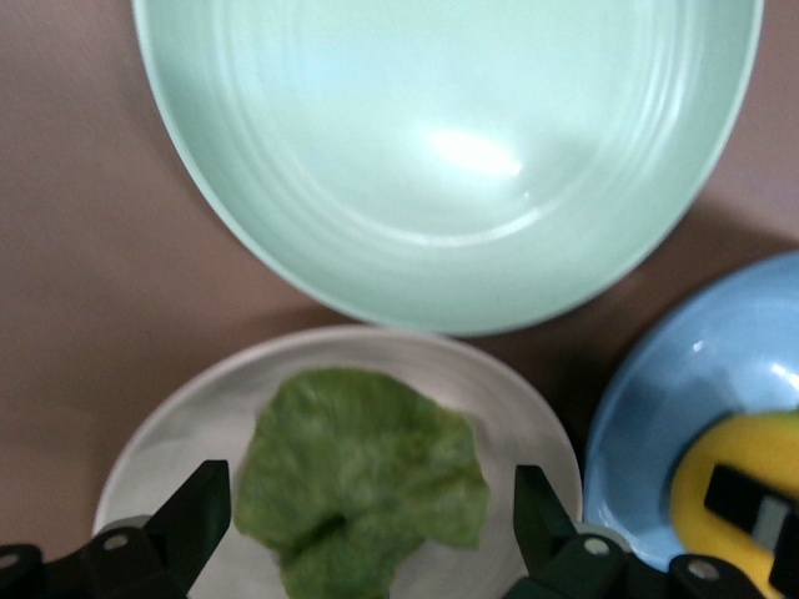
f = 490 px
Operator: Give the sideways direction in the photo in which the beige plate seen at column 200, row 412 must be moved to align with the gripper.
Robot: Right
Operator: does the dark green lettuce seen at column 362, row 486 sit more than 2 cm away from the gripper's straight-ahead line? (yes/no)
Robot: No
